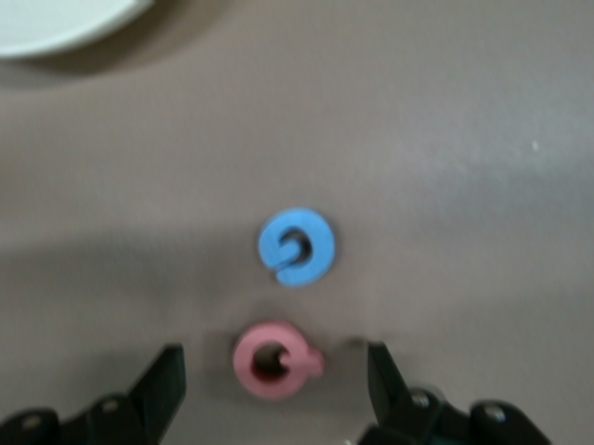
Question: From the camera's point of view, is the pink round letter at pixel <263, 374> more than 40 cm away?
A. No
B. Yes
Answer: A

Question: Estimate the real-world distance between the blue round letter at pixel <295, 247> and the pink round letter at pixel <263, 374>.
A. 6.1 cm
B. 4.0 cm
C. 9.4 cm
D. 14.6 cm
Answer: A

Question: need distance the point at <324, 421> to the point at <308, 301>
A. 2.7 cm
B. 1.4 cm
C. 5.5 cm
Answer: C

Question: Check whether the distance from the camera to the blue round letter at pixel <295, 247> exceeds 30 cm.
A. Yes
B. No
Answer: B

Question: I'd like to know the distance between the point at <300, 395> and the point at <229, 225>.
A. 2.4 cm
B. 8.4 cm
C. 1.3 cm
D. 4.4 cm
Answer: B

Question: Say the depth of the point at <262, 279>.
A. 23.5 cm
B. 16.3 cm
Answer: B

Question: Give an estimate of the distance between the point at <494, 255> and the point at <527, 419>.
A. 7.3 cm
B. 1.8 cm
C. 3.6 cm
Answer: A

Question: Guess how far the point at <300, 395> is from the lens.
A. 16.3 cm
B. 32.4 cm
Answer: A

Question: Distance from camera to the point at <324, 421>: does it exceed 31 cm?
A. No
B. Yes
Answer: A

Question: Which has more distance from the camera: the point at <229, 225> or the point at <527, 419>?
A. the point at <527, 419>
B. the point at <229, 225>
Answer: B

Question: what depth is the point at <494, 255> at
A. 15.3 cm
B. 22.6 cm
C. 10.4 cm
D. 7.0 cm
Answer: A

